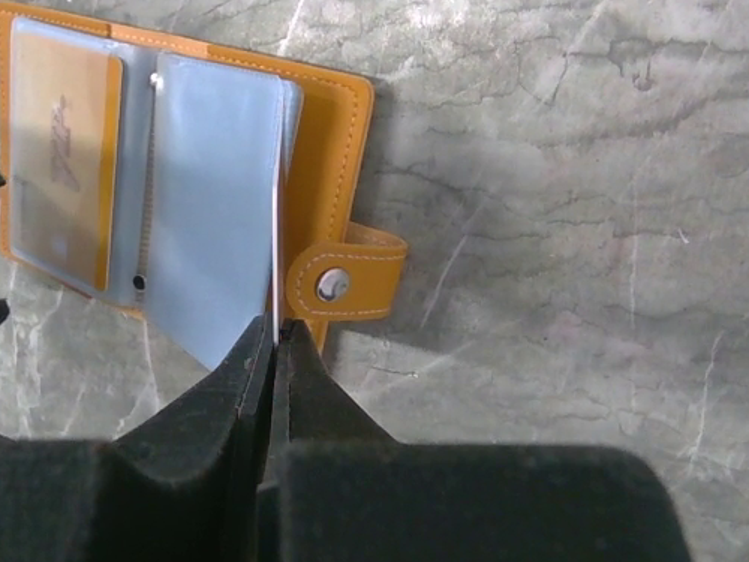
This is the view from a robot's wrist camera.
Q: Can the hand, opened 1.7 inches, get around the card holder at [241, 123]? True or false?
A: false
Q: What is the distance between the camera and the card holder at [241, 123]? In inches, please. Leave out the unit.
A: 7.4
